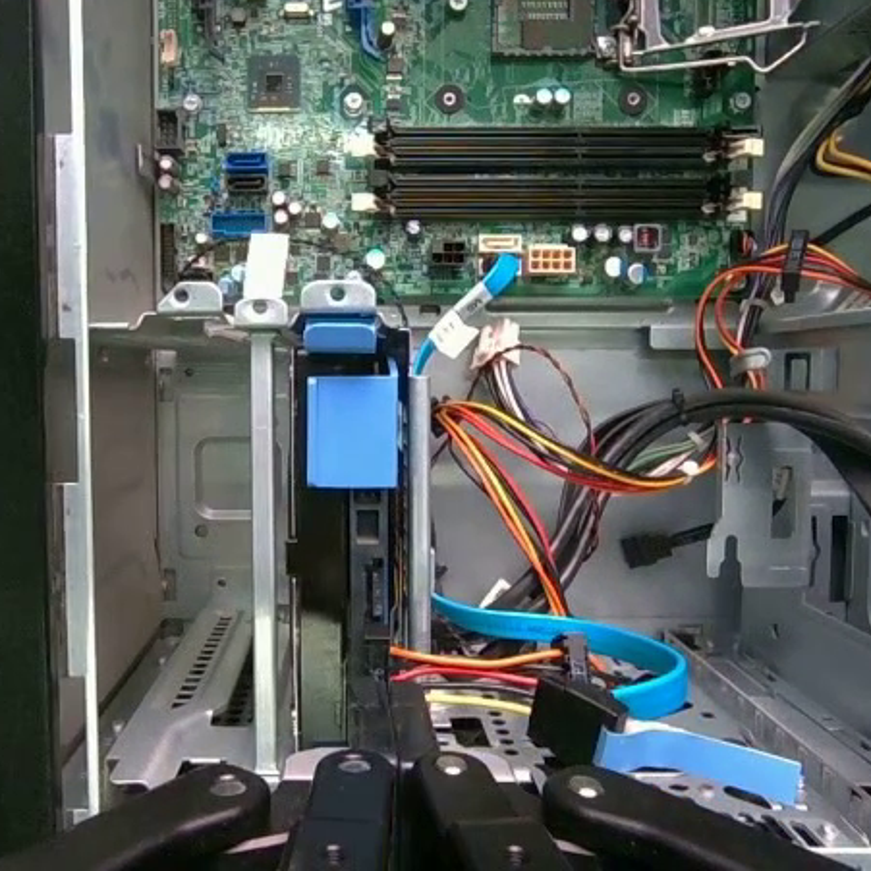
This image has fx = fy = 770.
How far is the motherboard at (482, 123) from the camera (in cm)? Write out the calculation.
True span: about 24.4 cm
Endpoints: (157, 123), (752, 123)
Apparent span = 752 - 157 = 595 px
Depth = focal length * true span / apparent span = 770 * 24.4 / 595 = 31.6 cm
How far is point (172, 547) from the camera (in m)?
0.34
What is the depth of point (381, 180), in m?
0.30
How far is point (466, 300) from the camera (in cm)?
26.8
